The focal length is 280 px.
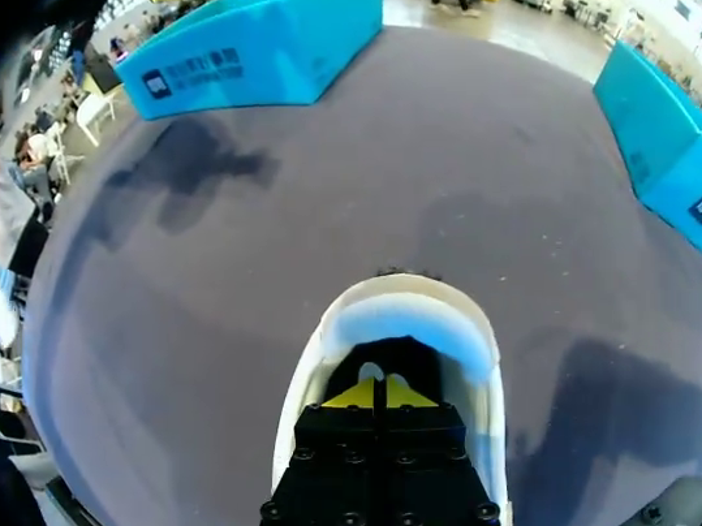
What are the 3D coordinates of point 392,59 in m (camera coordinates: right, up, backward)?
(0.050, 0.294, -0.311)

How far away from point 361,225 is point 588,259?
200mm

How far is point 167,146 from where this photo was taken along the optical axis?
29.5 centimetres

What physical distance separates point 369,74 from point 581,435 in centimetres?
44.1

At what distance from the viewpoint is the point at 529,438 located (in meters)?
0.130

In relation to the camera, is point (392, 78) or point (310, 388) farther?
point (392, 78)

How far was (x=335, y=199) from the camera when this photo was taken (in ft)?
0.714

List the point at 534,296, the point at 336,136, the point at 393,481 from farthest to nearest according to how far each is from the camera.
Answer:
1. the point at 336,136
2. the point at 534,296
3. the point at 393,481

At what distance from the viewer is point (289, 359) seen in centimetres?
17.3

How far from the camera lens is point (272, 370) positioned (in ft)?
0.564

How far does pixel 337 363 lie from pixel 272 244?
125mm

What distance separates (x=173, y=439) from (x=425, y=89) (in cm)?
43.6

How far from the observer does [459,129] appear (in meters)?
0.239

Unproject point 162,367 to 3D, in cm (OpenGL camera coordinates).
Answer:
(-16.4, -8.4, -18.0)

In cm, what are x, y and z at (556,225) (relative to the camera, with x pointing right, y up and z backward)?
(17.7, 3.5, -18.8)

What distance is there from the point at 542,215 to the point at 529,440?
0.603 feet

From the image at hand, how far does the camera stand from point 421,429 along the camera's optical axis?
6.5cm

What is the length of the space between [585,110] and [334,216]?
422 mm

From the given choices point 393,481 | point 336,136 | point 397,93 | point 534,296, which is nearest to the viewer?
point 393,481

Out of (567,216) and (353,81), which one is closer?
(567,216)

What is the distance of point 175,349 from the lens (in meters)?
0.185

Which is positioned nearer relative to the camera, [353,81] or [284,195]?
[284,195]

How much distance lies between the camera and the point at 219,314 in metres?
0.192
